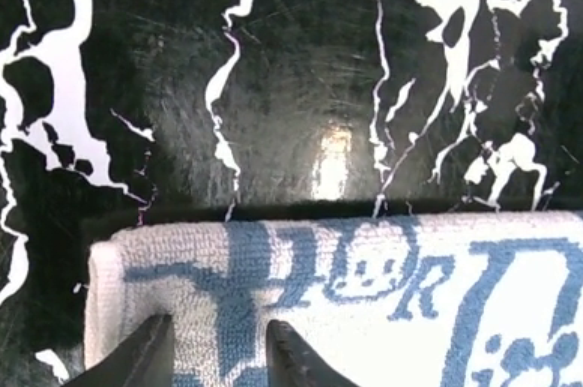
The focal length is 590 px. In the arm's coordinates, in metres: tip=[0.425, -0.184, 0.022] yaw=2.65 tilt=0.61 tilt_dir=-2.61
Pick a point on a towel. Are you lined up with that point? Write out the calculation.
Towel: at (508, 323)
Where the gripper would land, going straight down: (215, 331)
Offset right in the picture ≈ 0.096 m
Offset up in the picture ≈ -0.011 m
Picture right, in the arm's axes = (cos(yaw), sin(yaw)) = (cos(2.65), sin(2.65)) = (-0.882, 0.472)
Picture up, in the arm's axes = (-sin(yaw), cos(yaw)) = (-0.472, -0.882)
Move = offset right × picture right + offset up × picture up = 0.096 × (-0.882, 0.472) + (-0.011) × (-0.472, -0.882) = (-0.079, 0.055) m
Target = tip + move = (0.425, -0.184) + (-0.079, 0.055) = (0.346, -0.129) m
Distance to move = √((-0.079)² + 0.055²) = 0.096 m
Lined up (within 0.02 m)? 0.096 ≥ 0.02, so no
